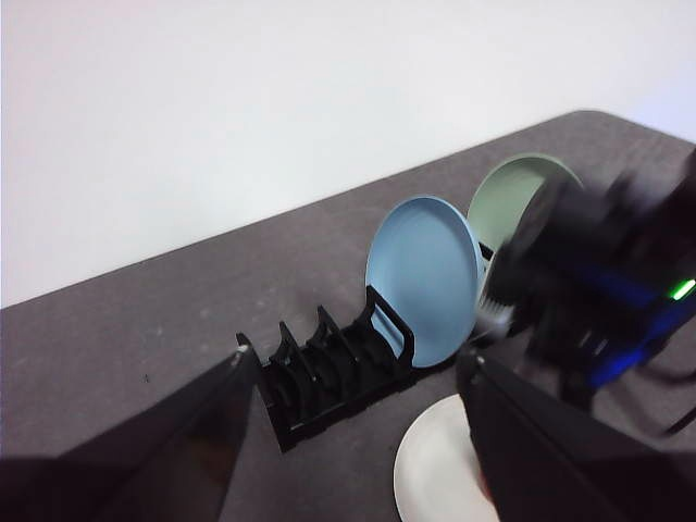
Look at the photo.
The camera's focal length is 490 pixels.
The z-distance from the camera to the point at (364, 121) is 90.9 cm.
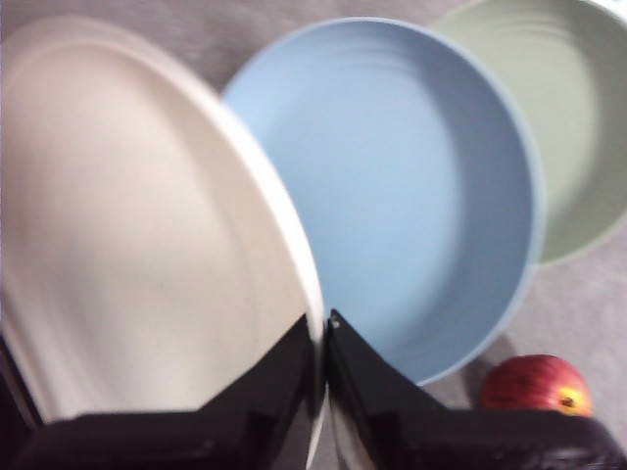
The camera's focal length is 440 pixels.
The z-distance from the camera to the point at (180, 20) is 37.0 cm.
